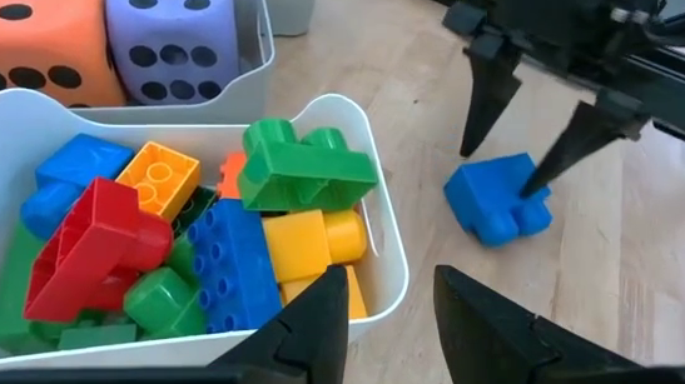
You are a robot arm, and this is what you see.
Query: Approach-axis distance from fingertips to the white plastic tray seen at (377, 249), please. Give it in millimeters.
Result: Estimated 86 mm.
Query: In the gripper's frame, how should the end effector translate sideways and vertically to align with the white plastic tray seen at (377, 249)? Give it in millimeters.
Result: You'd move 3 mm to the right and 33 mm down.
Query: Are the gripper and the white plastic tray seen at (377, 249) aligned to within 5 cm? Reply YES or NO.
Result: YES
